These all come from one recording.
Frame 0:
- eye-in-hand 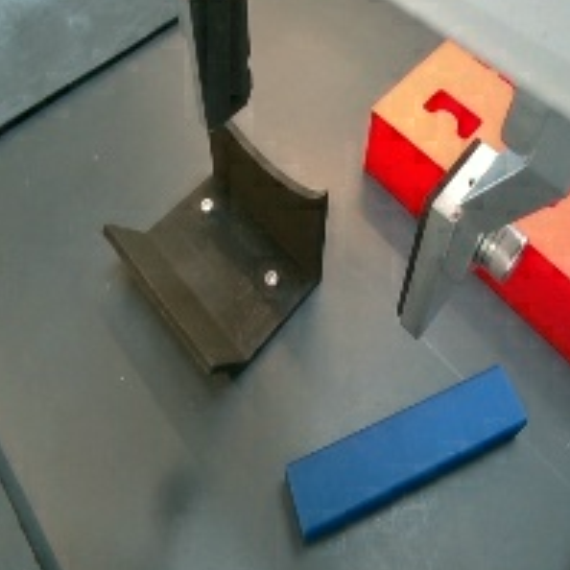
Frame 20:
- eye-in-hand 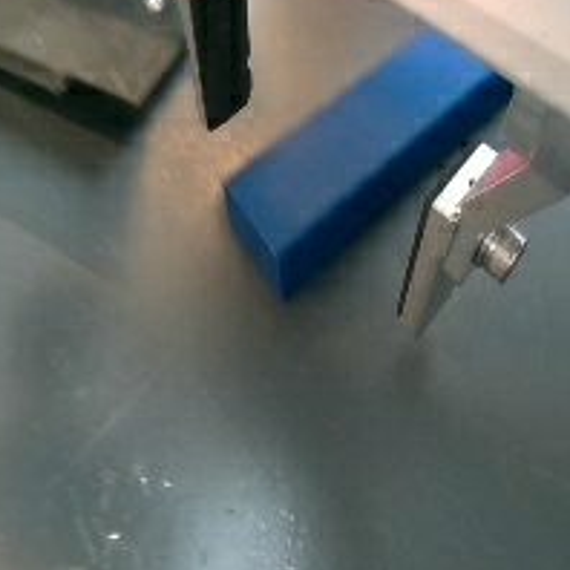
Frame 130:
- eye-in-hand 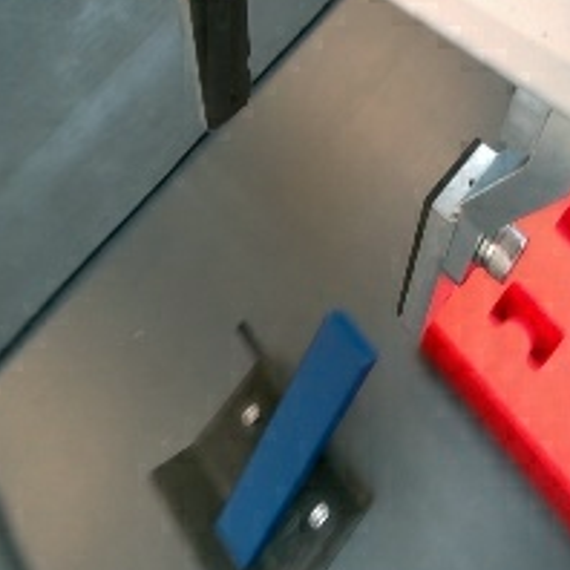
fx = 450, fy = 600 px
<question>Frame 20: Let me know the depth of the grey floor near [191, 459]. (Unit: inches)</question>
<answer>The grey floor near [191, 459] lies at roughly 5 in from the camera.</answer>
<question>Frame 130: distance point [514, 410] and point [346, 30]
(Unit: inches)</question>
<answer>Measured point to point, point [514, 410] and point [346, 30] are 12 in apart.</answer>
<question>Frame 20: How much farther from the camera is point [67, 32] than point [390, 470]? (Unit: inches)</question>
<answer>The depth gap between point [390, 470] and the farther point [67, 32] is 3 in.</answer>
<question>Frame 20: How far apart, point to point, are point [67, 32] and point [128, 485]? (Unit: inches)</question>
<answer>Measured in 3D, the distance from point [67, 32] to point [128, 485] is 7 in.</answer>
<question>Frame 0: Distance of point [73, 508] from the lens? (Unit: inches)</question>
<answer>The distance from the camera to point [73, 508] is 11 in.</answer>
